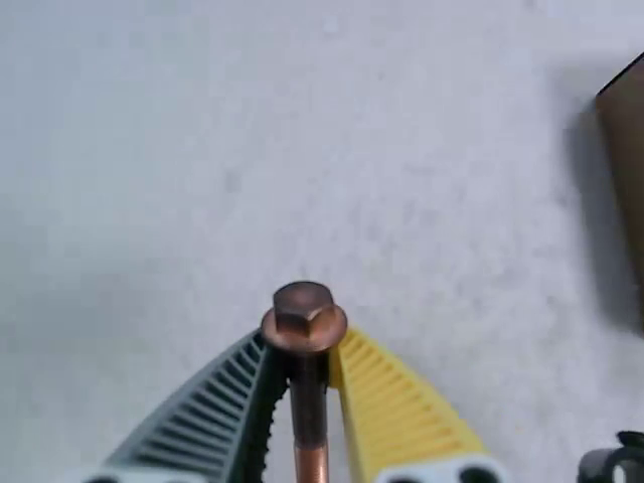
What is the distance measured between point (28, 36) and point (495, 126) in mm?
291

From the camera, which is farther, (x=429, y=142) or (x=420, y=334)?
(x=429, y=142)

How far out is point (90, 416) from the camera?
234 mm

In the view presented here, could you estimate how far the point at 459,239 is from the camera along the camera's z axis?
0.863 feet

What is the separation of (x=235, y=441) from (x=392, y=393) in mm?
31

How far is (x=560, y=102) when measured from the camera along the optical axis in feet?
0.929

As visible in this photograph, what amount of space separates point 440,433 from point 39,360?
0.234m

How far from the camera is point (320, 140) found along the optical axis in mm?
271

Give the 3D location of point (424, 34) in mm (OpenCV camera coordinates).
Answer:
(64, -131, 288)

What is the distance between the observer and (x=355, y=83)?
28.0 centimetres

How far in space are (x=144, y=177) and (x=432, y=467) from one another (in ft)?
0.775

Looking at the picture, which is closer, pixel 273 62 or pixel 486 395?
pixel 486 395

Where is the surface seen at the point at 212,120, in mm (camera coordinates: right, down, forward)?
(-66, -73, 271)

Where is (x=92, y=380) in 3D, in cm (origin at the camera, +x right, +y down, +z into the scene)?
(-12.1, 7.2, 23.8)

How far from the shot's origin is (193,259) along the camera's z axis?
25.4cm

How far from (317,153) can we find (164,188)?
9.1 centimetres

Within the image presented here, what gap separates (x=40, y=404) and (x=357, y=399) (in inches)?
8.47

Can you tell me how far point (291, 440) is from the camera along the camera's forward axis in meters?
0.236

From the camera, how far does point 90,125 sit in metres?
0.268

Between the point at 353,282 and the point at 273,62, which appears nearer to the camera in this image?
the point at 353,282

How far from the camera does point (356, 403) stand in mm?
91
